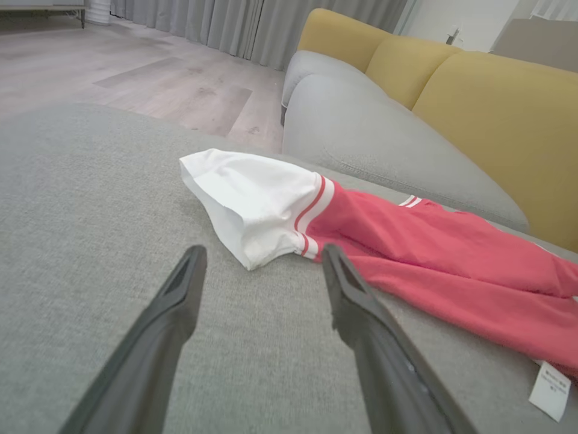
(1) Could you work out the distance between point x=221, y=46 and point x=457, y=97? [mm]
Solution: About 2909 mm.
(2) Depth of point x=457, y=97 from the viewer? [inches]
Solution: About 49.9 in.
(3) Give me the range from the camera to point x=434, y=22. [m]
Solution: About 2.393 m.
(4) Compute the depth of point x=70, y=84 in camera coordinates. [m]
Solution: About 1.319 m.
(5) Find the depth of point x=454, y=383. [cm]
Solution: About 19.9 cm.
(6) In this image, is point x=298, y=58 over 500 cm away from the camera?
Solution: Nope.
